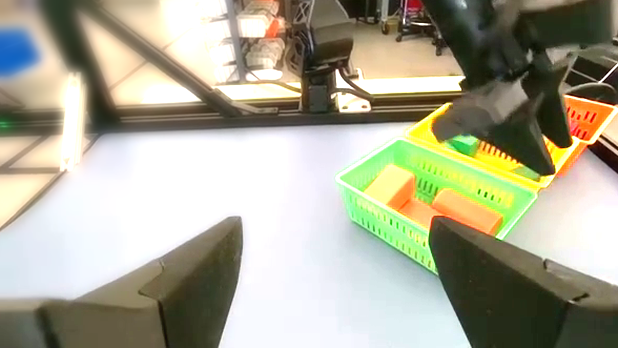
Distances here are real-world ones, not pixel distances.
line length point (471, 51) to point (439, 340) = 8.7 inches.
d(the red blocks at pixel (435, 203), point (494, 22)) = 6.5 inches.
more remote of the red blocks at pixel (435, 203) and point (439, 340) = The red blocks at pixel (435, 203).
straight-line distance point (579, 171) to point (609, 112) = 3.0 inches.
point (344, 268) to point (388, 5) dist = 162.7 inches.
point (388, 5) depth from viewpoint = 150.7 inches.
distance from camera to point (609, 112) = 15.6 inches.
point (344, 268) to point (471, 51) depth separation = 1.6 inches.
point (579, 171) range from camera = 15.6 inches.
